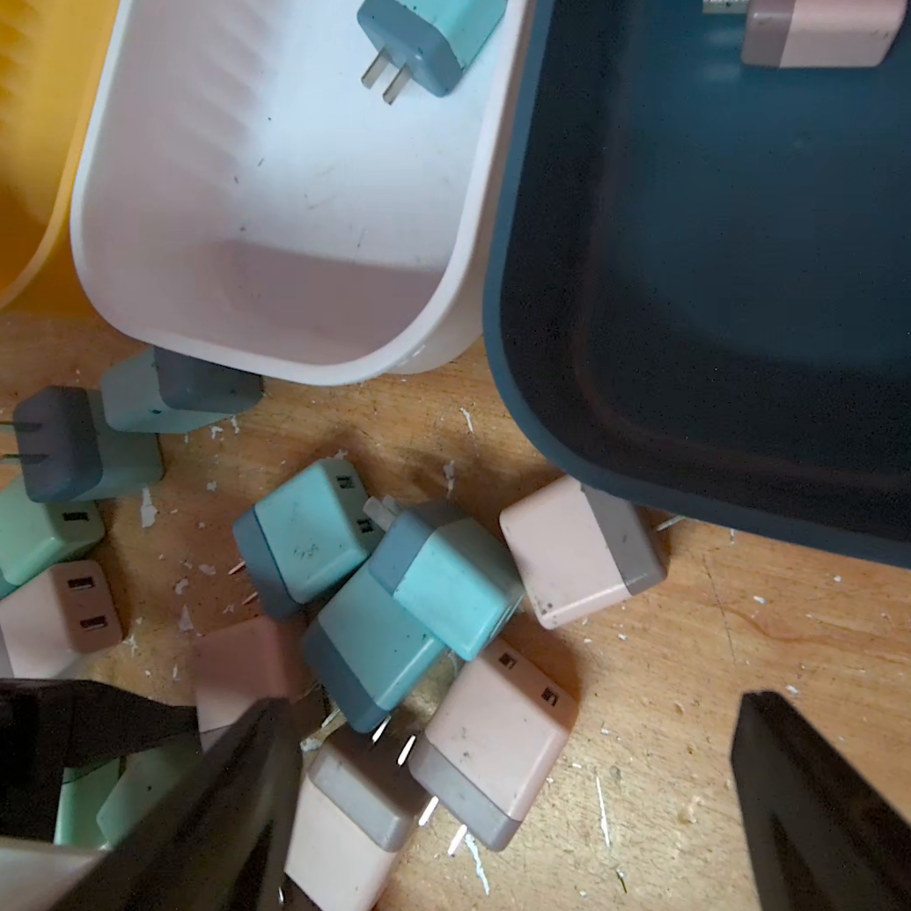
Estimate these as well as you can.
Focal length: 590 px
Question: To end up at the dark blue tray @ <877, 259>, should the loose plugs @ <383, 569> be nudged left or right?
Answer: Right.

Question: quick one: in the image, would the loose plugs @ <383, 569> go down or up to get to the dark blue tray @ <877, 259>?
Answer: Up.

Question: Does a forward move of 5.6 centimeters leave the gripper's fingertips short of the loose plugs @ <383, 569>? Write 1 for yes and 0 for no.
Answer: 1

